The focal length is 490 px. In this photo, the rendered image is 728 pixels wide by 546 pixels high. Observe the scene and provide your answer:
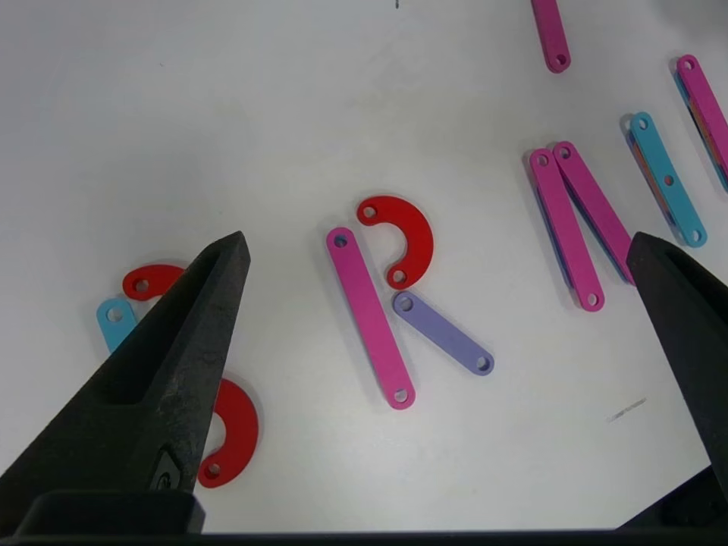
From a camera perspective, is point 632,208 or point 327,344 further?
point 632,208

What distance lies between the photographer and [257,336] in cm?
33.8

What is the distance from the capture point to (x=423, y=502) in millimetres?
341

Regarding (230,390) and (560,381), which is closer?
(230,390)

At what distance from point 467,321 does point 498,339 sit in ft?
0.090

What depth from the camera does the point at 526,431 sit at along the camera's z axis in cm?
35.4

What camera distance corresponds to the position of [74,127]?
33.8cm

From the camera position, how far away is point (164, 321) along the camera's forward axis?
96mm

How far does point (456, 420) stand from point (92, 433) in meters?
0.306

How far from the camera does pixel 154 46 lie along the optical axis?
34.9cm

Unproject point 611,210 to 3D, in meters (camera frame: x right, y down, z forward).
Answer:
(0.192, -0.048, 0.363)

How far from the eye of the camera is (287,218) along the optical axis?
34.7 cm

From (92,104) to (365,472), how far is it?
310mm

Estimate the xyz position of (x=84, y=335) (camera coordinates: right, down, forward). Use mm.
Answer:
(-178, 40, 327)

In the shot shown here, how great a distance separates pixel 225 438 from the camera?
325 mm

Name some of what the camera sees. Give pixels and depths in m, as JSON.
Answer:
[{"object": "purple strip", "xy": [444, 335], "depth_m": 0.347}]

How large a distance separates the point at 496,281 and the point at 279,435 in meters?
0.188

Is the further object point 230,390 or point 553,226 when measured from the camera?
point 553,226
